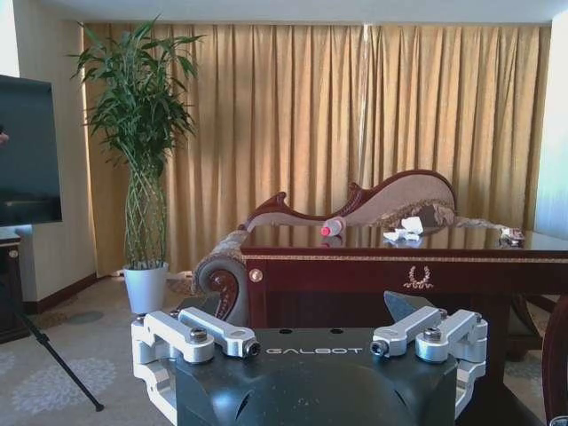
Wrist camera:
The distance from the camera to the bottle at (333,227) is 52 in.
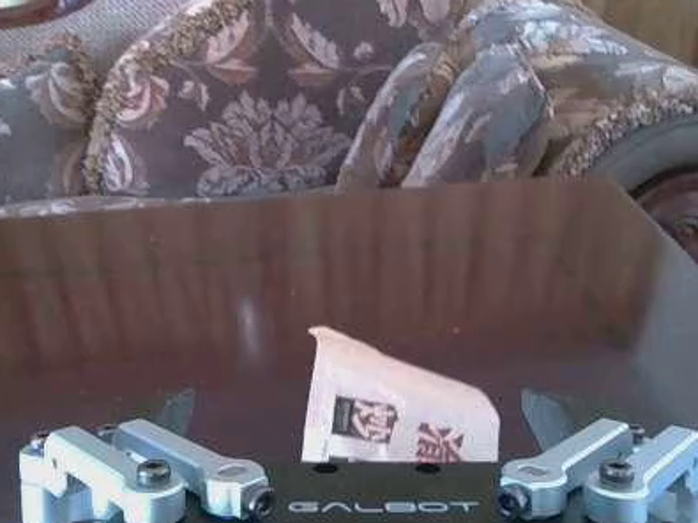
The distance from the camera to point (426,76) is 41 in.
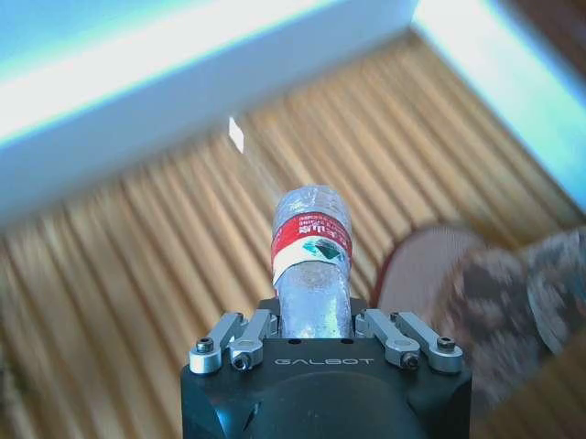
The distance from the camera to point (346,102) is 69 in.
